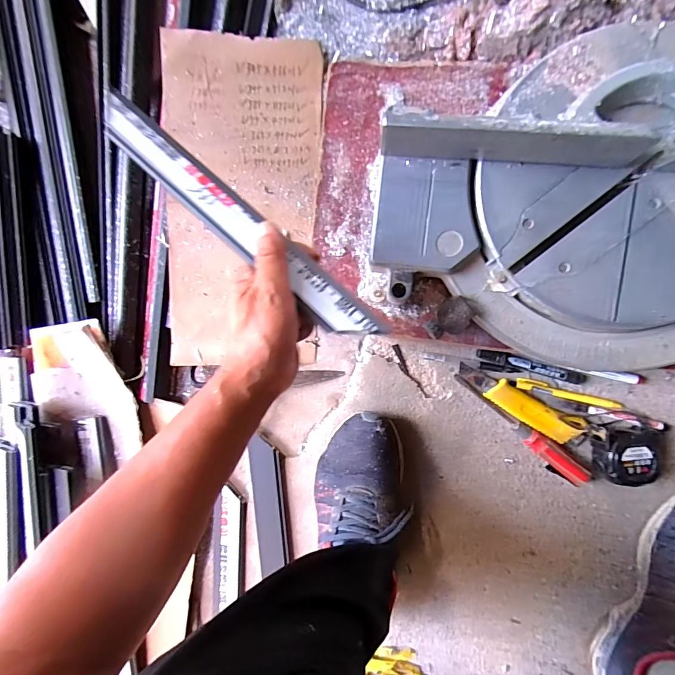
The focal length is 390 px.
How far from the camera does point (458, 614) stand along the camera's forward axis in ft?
1.746

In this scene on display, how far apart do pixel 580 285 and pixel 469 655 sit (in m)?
0.517

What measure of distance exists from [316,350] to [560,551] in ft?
1.359

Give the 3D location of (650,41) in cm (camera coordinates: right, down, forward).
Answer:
(28.8, -27.2, 35.8)

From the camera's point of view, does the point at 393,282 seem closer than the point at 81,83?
Yes

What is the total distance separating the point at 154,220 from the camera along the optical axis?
50.8 centimetres

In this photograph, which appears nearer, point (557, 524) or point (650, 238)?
point (650, 238)

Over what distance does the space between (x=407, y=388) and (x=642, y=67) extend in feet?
1.269

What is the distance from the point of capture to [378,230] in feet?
1.312

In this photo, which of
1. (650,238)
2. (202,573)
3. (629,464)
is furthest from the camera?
(202,573)

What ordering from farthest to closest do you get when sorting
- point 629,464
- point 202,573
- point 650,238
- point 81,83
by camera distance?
point 202,573 > point 81,83 > point 629,464 > point 650,238

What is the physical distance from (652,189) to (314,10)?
0.430 m

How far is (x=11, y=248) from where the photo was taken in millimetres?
502

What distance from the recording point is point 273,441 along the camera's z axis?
0.538 meters

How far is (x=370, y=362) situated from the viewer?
1.685ft

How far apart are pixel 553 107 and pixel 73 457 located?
2.340 ft

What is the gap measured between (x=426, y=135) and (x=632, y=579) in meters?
0.597

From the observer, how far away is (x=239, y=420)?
31.1 centimetres

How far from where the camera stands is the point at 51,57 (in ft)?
1.617

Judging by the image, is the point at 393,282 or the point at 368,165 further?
the point at 368,165

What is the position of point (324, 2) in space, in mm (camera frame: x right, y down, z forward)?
(-16, -409, 476)

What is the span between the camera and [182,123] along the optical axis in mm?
463

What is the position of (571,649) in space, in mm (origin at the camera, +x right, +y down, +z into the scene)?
(311, 415, 519)
